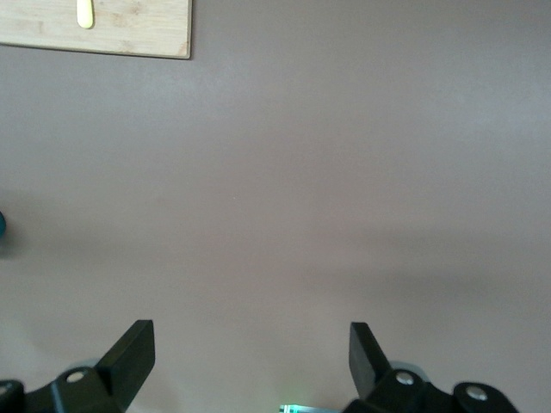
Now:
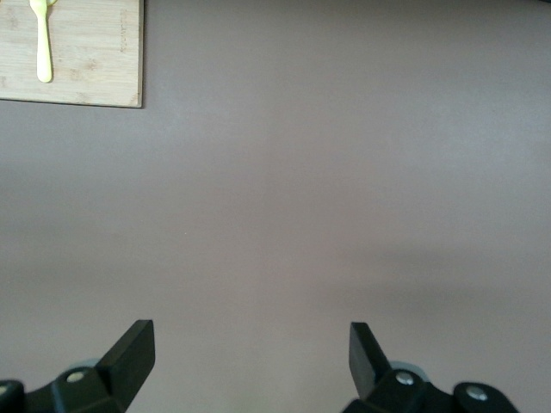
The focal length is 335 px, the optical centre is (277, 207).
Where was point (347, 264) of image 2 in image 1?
[406, 234]
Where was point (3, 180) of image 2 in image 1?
[41, 137]
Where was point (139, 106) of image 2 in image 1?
[187, 56]
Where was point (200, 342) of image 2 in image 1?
[245, 312]
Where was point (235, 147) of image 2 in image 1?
[291, 104]
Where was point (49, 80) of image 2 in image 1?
[90, 26]
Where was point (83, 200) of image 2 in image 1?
[126, 160]
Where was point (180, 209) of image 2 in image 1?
[229, 171]
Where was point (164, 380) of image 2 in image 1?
[207, 349]
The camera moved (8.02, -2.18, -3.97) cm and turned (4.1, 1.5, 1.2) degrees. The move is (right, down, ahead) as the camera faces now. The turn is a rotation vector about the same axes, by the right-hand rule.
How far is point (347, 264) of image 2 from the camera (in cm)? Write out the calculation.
Same point in image 1: (406, 234)
Lens distortion: small
Corrected for the turn = (406, 234) rotated by (-4.1, -1.5, -1.2) degrees = (398, 255)
Shift in x = 398 - 347 = 51 px
Pixels from centre = 398 - 277 = 121 px
Depth = (focal length * move right - pixels from centre * move ahead) / shift = (335 * 8.02 - 121 * (-3.97)) / 51 = (2686.7 - (-480.37)) / 51 = 3167.07 / 51 = 62.1 cm
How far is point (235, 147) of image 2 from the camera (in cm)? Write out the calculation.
Same point in image 1: (291, 104)
Lens distortion: small
Corrected for the turn = (291, 104) rotated by (-4.1, -1.5, -1.2) degrees = (280, 130)
Shift in x = 280 - 235 = 45 px
Pixels from centre = 280 - 277 = 3 px
Depth = (focal length * move right - pixels from centre * move ahead) / shift = (335 * 8.02 - 3 * (-3.97)) / 45 = (2686.7 - (-11.91)) / 45 = 2698.61 / 45 = 60.0 cm
